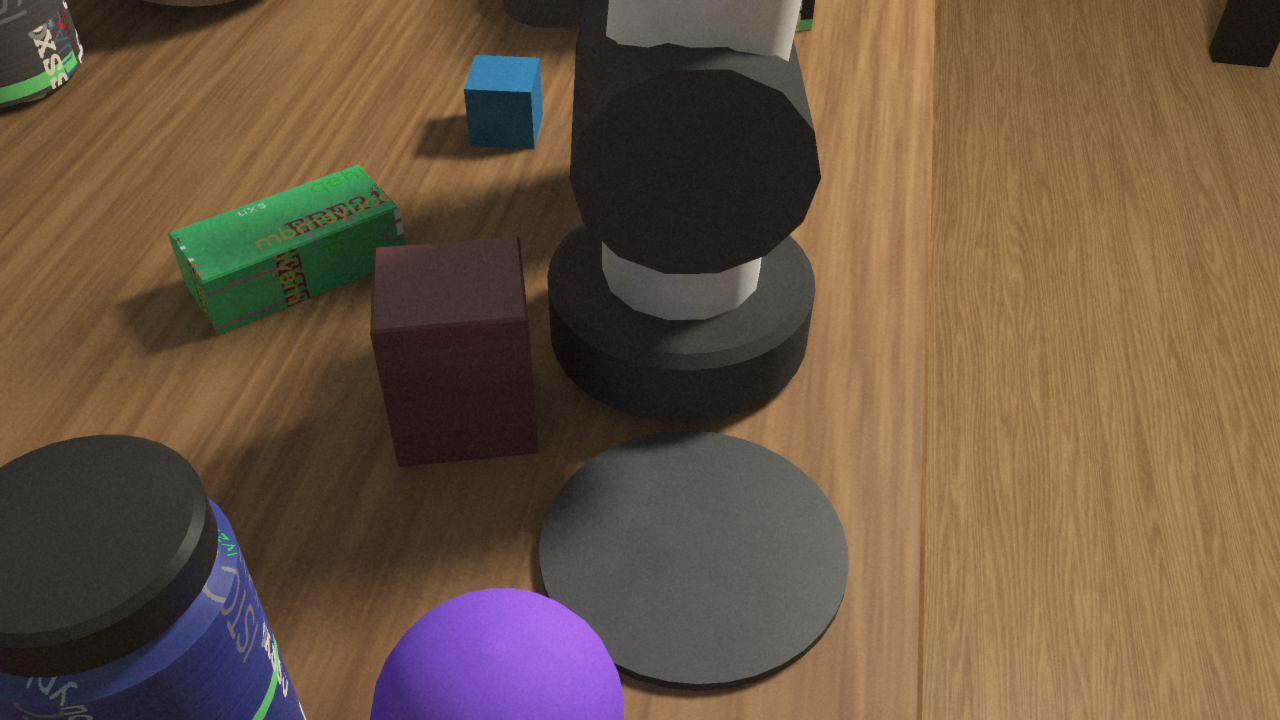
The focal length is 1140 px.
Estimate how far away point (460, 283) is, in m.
0.377
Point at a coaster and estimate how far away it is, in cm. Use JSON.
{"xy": [696, 558], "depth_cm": 37.5}
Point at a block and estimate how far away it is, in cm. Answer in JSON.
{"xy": [454, 350], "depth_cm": 37.1}
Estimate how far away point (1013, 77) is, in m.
1.902
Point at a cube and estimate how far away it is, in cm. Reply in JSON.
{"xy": [504, 102], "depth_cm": 53.4}
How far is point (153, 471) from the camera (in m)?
0.252
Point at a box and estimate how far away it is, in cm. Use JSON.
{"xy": [286, 247], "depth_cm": 45.1}
